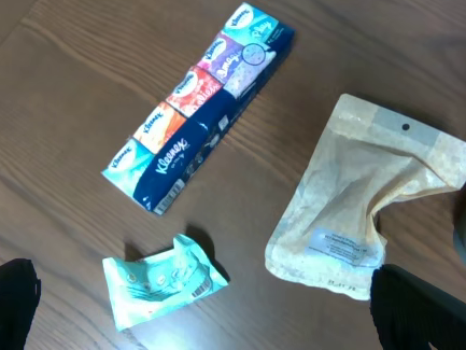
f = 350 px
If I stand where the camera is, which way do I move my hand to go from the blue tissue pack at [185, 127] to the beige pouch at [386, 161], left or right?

right

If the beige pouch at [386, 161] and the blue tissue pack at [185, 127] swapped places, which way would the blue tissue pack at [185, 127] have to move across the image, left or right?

right

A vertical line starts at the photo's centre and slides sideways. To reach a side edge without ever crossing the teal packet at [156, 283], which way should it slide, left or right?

right

